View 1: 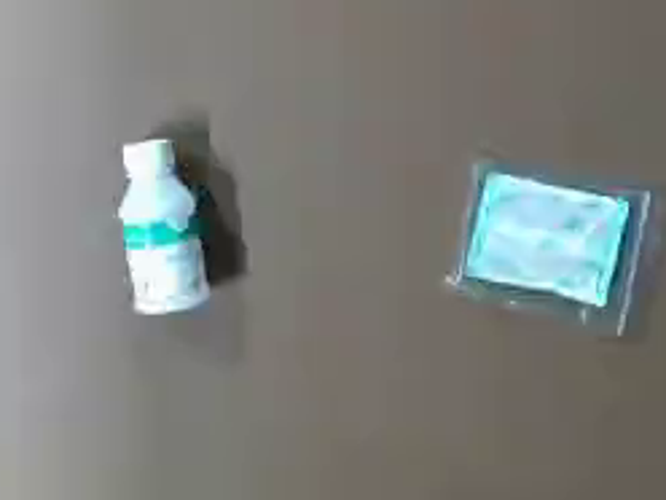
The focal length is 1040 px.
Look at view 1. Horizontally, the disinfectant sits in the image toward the left.
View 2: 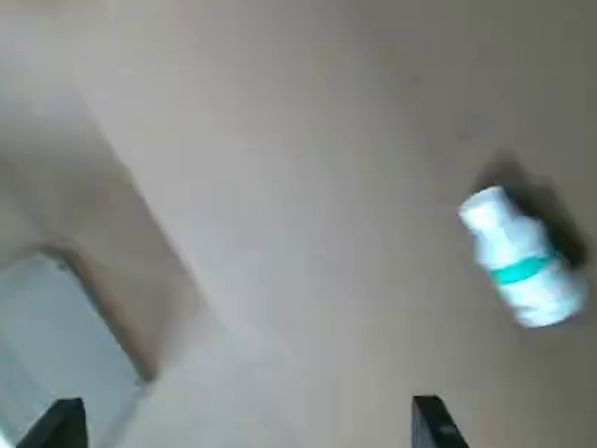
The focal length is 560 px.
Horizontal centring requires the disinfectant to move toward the left.
